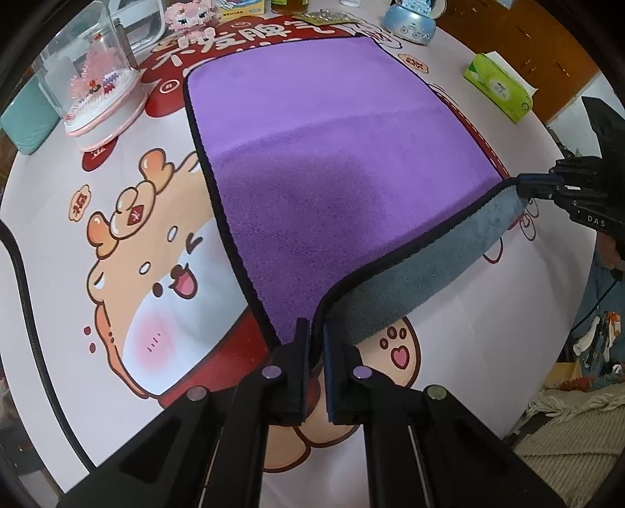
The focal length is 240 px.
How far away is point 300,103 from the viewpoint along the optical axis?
0.608ft

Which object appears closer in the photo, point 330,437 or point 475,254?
point 330,437

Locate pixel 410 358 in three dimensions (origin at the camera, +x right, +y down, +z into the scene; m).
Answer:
(0.070, 0.066, 0.149)

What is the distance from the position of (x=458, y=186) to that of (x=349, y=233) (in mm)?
126

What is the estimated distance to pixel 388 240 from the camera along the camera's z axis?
162mm

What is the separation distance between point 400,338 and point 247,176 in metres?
0.157

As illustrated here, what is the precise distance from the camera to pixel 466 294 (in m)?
0.165

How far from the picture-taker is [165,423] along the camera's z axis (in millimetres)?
47

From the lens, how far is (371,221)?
0.164 metres

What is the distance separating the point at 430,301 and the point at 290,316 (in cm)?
10.2

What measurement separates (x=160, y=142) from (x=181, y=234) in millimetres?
103

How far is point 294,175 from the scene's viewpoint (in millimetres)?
166

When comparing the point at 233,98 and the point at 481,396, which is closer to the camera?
the point at 481,396

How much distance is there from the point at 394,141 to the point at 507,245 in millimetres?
155

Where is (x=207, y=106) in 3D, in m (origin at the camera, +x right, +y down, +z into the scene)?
(-0.097, -0.149, 0.176)

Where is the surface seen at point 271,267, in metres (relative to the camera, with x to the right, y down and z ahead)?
(-0.025, 0.002, 0.149)

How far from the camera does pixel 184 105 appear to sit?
179 mm

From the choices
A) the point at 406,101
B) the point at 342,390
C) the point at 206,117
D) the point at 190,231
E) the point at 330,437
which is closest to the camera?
the point at 342,390

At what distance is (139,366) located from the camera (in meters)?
0.125

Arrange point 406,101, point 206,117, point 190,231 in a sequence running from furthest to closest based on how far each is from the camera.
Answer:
point 406,101, point 206,117, point 190,231

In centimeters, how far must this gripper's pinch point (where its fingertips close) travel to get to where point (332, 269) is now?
4.2

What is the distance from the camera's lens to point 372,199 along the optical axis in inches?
6.64

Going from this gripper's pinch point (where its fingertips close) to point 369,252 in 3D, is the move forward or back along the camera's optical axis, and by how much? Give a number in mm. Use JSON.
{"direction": "forward", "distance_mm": 28}

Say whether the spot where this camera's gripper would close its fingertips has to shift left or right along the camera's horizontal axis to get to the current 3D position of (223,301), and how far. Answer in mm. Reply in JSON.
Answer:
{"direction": "left", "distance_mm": 55}

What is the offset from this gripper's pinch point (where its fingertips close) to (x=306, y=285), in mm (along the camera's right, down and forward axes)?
(-2, -22, 18)

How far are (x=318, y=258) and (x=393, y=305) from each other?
0.056 m

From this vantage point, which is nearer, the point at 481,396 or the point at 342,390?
the point at 342,390
